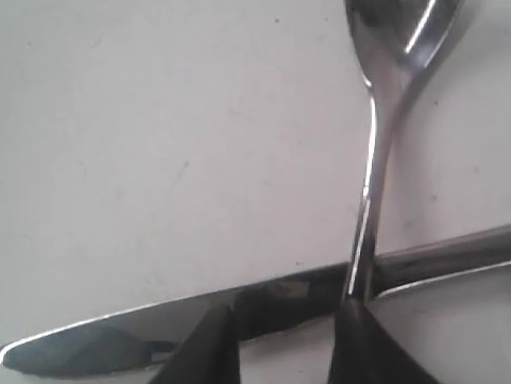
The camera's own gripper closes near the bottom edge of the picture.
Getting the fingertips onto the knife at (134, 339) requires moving 35 mm left, 1 mm up and 12 mm forward.
